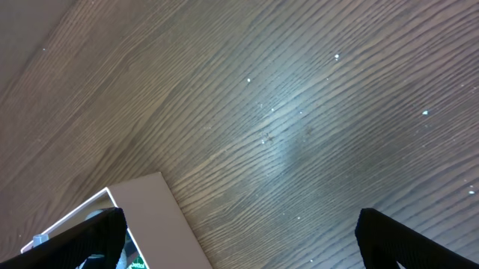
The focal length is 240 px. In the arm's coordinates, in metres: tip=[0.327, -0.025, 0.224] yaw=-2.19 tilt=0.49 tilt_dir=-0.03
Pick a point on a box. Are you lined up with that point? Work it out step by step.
Box: at (168, 247)
Where the gripper would land: (289, 155)
Error right in the image ≈ -0.144 m
Error up in the image ≈ -0.116 m
Image right, in the arm's axes = (cos(yaw), sin(yaw)) = (cos(-2.19), sin(-2.19)) = (-0.580, -0.814)
Image up, in the arm's axes = (-sin(yaw), cos(yaw)) = (0.814, -0.580)
Move = error right × image right + error up × image up = -0.144 × (-0.580, -0.814) + (-0.116) × (0.814, -0.580) = (-0.011, 0.184) m
Goal = tip + move = (0.327, -0.025) + (-0.011, 0.184) = (0.316, 0.159) m
Length of the move = √((-0.011)² + 0.184²) = 0.184 m
Lined up (within 0.02 m)? 0.184 ≥ 0.02, so no
